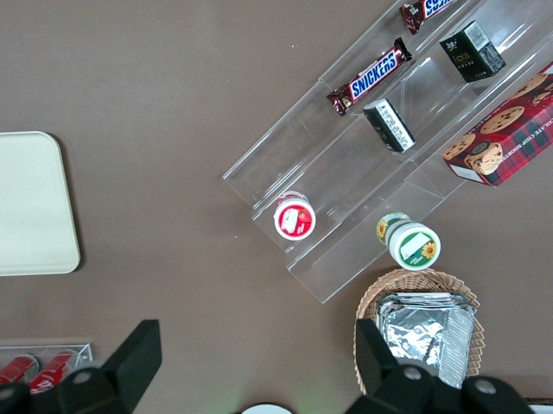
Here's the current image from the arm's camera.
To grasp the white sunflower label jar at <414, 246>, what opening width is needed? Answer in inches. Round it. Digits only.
2

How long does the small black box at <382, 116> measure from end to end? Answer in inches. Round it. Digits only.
3

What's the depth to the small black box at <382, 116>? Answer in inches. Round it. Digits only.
16

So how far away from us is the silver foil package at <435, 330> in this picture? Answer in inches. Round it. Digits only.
23

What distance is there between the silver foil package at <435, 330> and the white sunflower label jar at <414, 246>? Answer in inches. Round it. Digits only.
12

